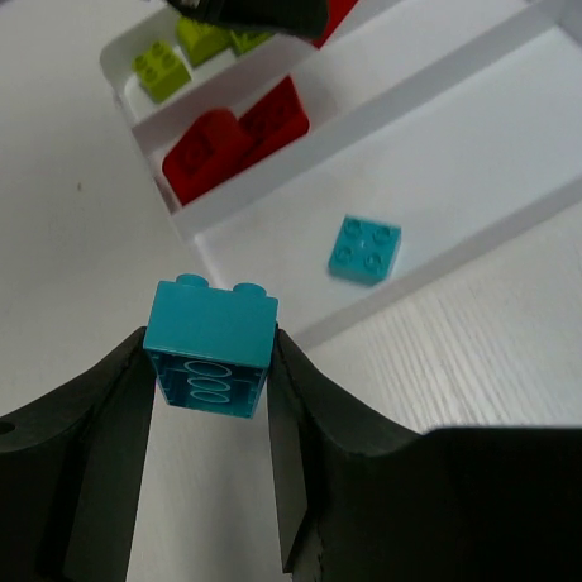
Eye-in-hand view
Question: The small red plastic lego brick located at (x=211, y=148) — how long is it, in centimeters? Return JSON.
Answer: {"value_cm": 5.6}

Question: Which of these two is further from the camera: the small red plastic lego brick located at (x=211, y=148), the small teal brick located at (x=209, y=340)? Return JSON.
Answer: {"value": "small red plastic lego brick"}

Question: How wide does the small red plastic lego brick located at (x=211, y=148) measure, in centimeters? Return JSON.
Answer: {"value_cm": 3.9}

